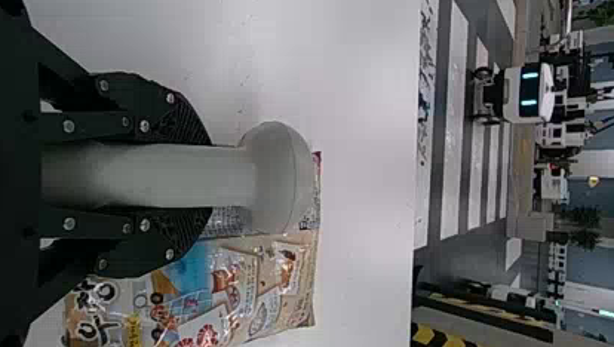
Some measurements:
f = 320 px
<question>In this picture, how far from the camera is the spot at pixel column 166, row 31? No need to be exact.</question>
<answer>0.24m</answer>
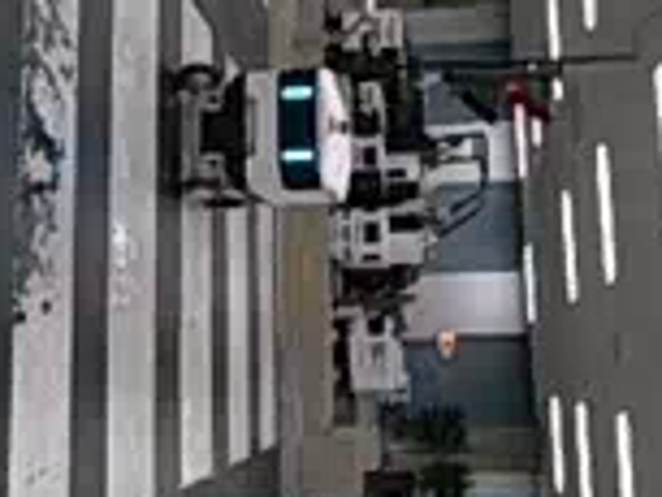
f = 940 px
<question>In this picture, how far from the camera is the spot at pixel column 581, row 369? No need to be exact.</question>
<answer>10.43m</answer>
